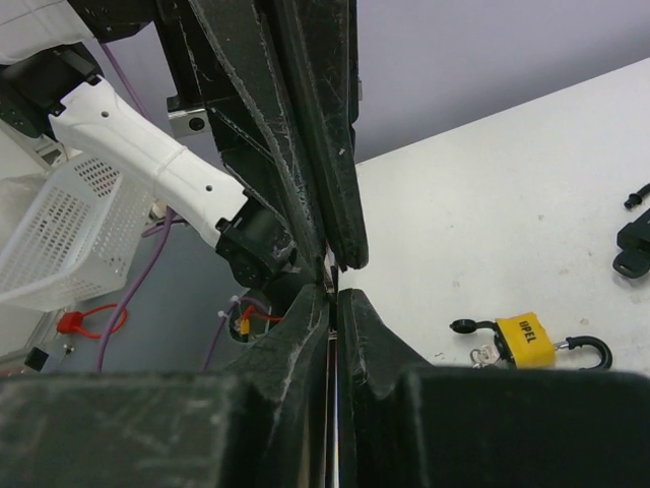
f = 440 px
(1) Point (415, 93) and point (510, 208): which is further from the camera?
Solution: point (415, 93)
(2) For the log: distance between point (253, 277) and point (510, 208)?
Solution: 30.1 centimeters
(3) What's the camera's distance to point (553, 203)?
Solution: 47.8 centimeters
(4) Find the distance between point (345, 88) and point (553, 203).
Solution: 42.8 centimeters
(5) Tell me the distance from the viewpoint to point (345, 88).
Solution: 13.0 centimeters
